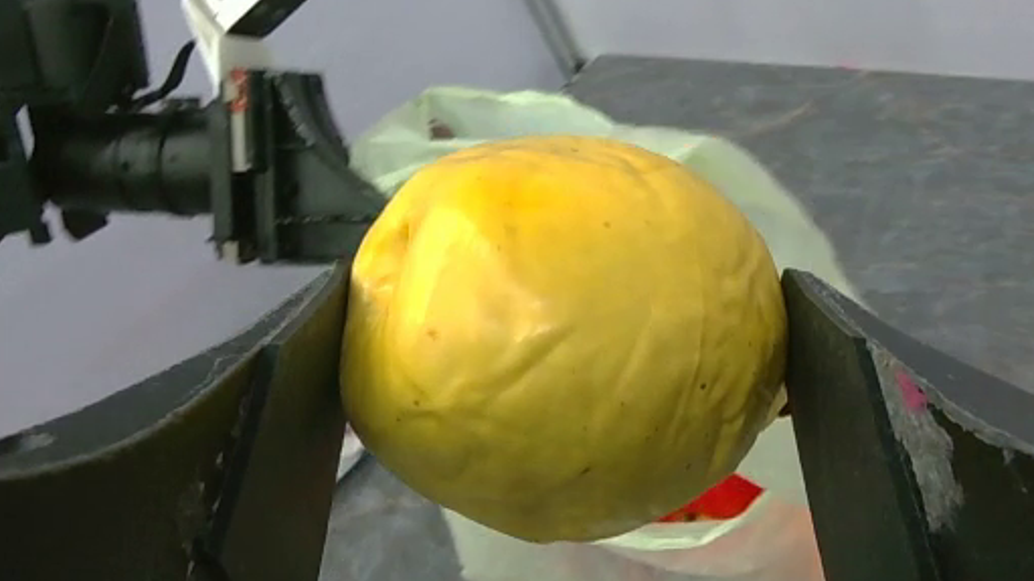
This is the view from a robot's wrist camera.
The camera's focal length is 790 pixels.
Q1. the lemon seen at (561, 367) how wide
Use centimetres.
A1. Approx. 7.1 cm.

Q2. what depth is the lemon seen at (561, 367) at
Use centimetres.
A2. Approx. 11.0 cm.

